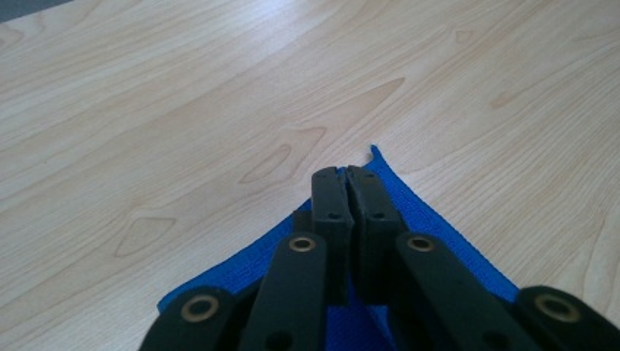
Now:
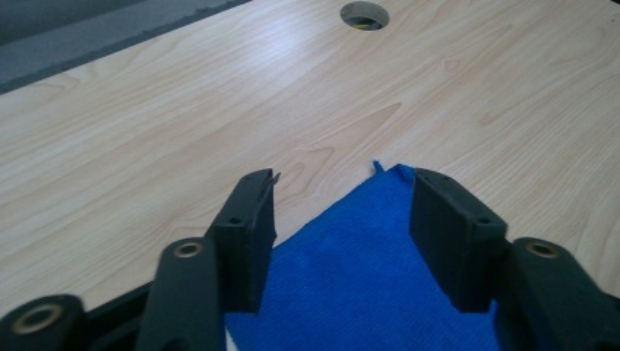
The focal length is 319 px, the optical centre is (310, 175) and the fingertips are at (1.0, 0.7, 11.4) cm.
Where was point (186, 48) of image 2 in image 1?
[157, 1]
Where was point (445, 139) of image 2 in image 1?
[453, 122]
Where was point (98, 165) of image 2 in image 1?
[44, 140]
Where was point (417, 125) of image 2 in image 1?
[422, 104]
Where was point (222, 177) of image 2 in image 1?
[195, 159]
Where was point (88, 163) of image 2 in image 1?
[32, 136]
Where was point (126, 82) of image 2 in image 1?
[82, 39]
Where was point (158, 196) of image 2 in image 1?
[117, 180]
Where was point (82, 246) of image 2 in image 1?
[21, 238]
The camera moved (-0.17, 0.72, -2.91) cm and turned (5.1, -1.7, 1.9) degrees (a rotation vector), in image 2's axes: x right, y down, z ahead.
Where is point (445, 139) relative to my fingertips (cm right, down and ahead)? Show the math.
Match in image 1: (453, 122)
Lens distortion: small, but the shift is too small to rely on once the turn is undone
Depth ≈ 23.5 cm
Right of the camera = (x - centre x) * depth / focal length = (445 - 310) * 23.5 / 319 = 9.9 cm
Down from the camera = (y - centre y) * depth / focal length = (139 - 175) * 23.5 / 319 = -2.7 cm
From the fingertips = (right, down, depth) - fingertips = (9.9, -2.7, 23.5) - (1.0, 0.7, 11.4) = (8.9, -3.4, 12.1) cm
Between the fingers? no
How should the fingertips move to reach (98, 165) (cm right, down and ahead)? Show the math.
Match in image 1: (44, 140)
Lens distortion: small
Without the rotation = (44, 140) rotated by (-5.1, 1.7, -1.9) degrees = (60, 177)
Shift in x = 60 - 98 = -38 px
Pixels from centre = 60 - 310 = -250 px
Depth = (focal length * move right - pixels from centre * move ahead) / shift = (319 * (-0.17) - (-250) * (-2.91)) / (-38) = (-54.23 - 727.5) / (-38) = -781.73 / (-38) = 20.6 cm
Right of the camera = (x - centre x) * depth / focal length = (98 - 310) * 20.6 / 319 = -13.7 cm
Down from the camera = (y - centre y) * depth / focal length = (165 - 175) * 20.6 / 319 = -0.6 cm
From the fingertips = (right, down, depth) - fingertips = (-13.7, -0.6, 20.6) - (1.0, 0.7, 11.4) = (-14.7, -1.3, 9.2) cm
Between the fingers? no
